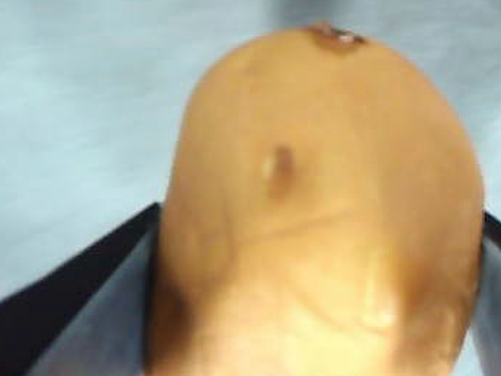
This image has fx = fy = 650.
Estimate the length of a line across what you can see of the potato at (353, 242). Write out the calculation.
True span ≈ 5.1 cm
Edges: (162, 224), (478, 255)
Span in pixels = √((478 − 162)² + (255 − 224)²) = 318 px
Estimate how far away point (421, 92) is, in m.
0.105
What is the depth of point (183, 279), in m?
0.096
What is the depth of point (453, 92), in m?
0.174
